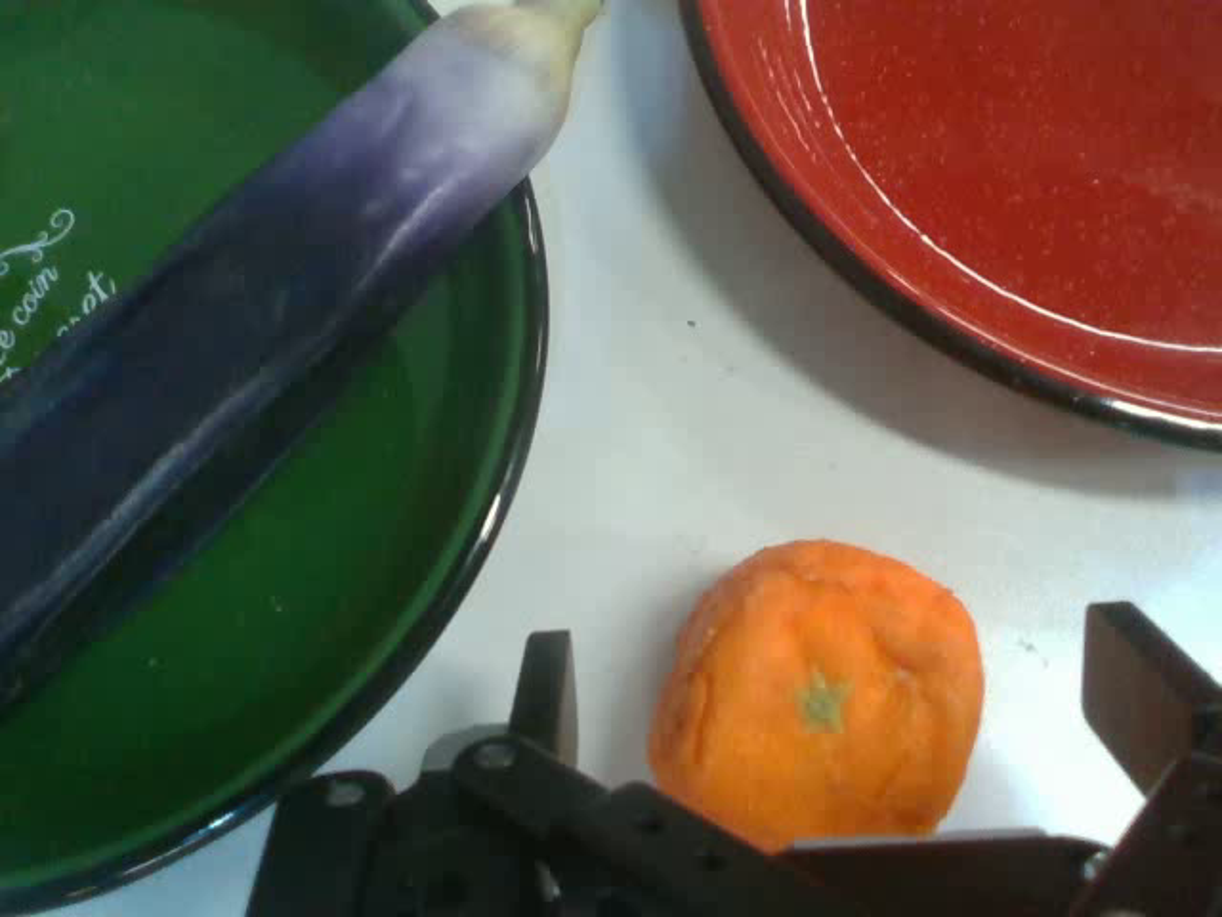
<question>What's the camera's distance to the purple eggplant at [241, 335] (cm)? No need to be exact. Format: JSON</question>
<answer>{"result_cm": 20}</answer>
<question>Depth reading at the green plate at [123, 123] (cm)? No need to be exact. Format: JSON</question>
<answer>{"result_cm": 27}</answer>
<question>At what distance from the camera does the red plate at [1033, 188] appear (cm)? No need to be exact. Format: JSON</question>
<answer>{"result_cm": 26}</answer>
